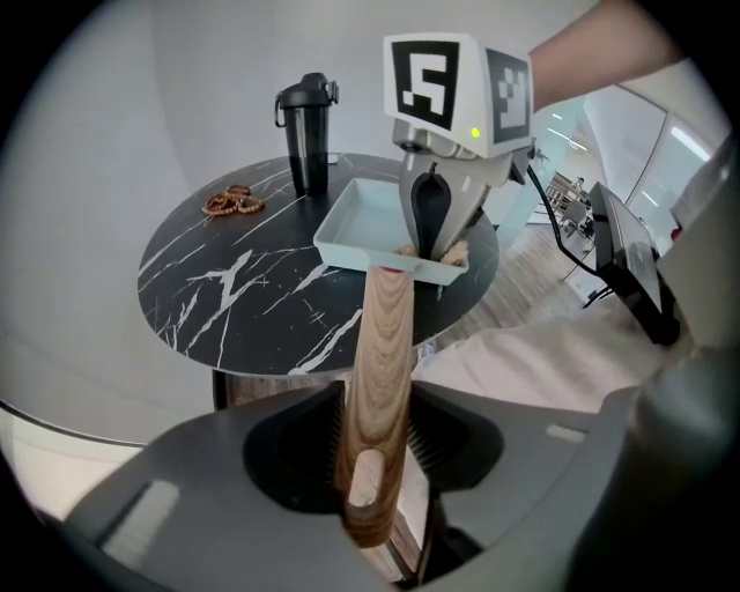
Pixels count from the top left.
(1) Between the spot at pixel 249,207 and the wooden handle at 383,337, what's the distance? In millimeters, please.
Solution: 332 millimeters
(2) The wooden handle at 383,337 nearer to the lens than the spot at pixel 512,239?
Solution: Yes
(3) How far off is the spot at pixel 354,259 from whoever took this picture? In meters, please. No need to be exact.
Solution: 0.17 meters
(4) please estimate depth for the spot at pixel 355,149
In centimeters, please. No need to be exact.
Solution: 72 centimeters
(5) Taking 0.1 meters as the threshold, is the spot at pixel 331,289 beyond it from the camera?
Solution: Yes
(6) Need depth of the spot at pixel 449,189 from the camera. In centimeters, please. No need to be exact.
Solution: 13 centimeters
